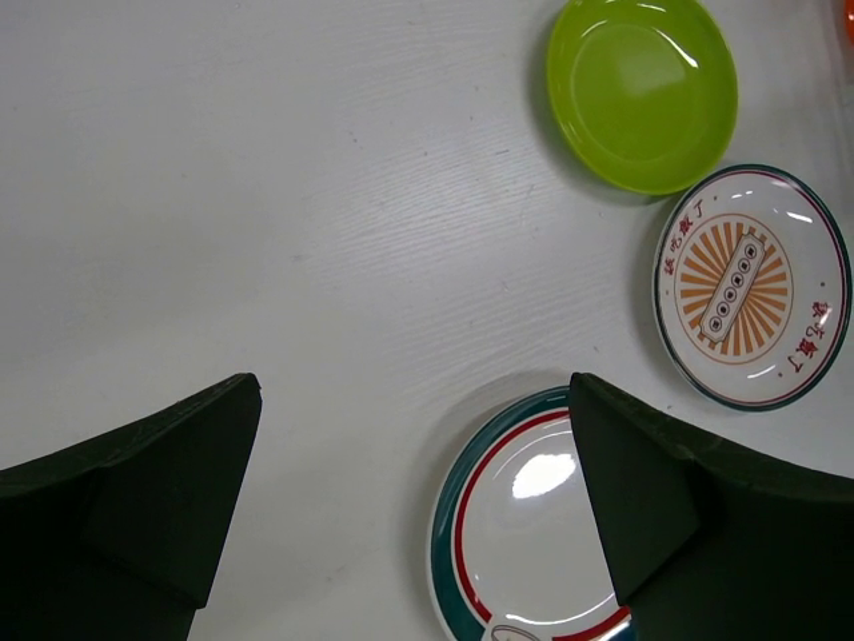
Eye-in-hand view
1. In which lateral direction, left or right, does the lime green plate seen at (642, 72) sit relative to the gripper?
right
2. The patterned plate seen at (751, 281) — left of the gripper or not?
no
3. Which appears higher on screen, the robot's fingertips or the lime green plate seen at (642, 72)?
the lime green plate seen at (642, 72)
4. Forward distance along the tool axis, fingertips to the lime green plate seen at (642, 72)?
28.9 cm
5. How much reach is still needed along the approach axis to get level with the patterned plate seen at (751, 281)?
19.0 cm
